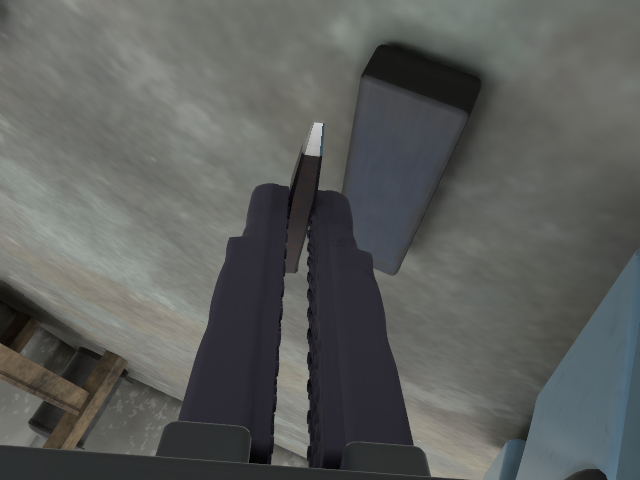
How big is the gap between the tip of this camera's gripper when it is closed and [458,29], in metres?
0.131

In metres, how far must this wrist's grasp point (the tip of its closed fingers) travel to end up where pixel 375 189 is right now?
0.158

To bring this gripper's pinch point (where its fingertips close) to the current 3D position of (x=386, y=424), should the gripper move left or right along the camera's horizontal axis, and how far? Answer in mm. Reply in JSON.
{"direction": "right", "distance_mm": 17}

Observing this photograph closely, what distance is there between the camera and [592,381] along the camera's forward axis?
25.0cm

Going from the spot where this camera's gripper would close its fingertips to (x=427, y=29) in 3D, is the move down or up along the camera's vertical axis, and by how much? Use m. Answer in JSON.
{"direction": "up", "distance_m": 0.090}

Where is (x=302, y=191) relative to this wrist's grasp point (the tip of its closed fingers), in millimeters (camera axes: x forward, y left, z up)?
(-21, -2, 4)

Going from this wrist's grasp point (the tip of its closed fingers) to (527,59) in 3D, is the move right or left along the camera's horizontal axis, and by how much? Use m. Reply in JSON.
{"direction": "right", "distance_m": 0.101}

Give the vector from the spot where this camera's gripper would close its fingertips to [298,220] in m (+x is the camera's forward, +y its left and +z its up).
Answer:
(-0.002, 0.000, -0.003)

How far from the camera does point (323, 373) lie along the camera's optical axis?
0.299 ft

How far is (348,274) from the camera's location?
120 millimetres

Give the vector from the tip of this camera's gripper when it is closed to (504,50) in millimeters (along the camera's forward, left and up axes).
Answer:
(68, -91, 77)

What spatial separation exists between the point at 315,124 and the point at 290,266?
0.097 metres

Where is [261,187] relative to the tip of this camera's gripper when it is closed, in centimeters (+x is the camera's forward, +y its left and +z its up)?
(-1.0, 1.1, 0.7)

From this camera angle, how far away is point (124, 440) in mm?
2402

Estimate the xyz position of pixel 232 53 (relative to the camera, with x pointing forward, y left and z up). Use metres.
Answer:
(0.314, 0.053, 0.113)

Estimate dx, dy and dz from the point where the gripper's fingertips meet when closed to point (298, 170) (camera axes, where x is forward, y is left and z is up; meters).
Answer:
(-0.029, -0.001, 0.009)

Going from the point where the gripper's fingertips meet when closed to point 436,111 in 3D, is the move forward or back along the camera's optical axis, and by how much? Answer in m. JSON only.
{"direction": "forward", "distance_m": 0.078}

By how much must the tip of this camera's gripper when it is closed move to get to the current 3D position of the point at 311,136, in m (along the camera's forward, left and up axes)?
(-0.043, -0.005, 0.016)
